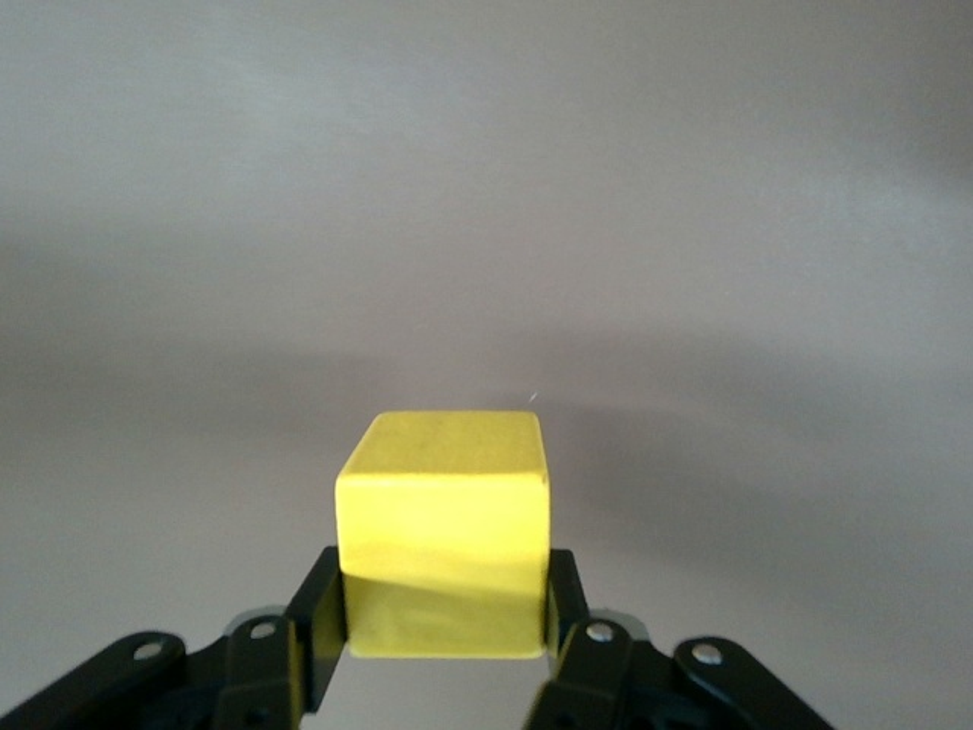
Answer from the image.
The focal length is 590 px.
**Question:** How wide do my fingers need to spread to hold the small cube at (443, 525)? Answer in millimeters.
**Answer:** 50 millimeters

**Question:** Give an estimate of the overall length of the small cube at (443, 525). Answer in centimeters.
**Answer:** 7.1 centimeters

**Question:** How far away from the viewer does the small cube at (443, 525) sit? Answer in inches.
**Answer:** 5.4 inches

